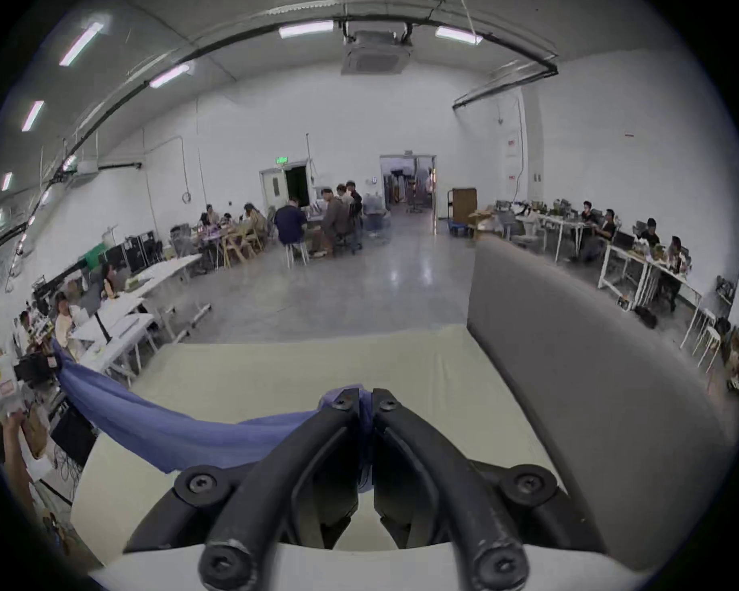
What's the distance to the spot at pixel x=222, y=189 from the camera position (meters)?
=> 5.53 m
At what distance from the camera does the spot at pixel x=275, y=223 appear (meters)?
=> 3.30 m
Now determine: the spot at pixel x=299, y=122 or the spot at pixel x=332, y=254, which is farther from the camera?
=> The spot at pixel x=299, y=122
Next, the distance between the spot at pixel x=261, y=221 and the spot at pixel x=497, y=441. Use meters.
=> 5.82 m
Depth estimate for the spot at pixel x=497, y=441, please. Use meters.
=> 0.59 m
Are the camera and the spot at pixel x=463, y=320 separated by more than 5 m?
=> No
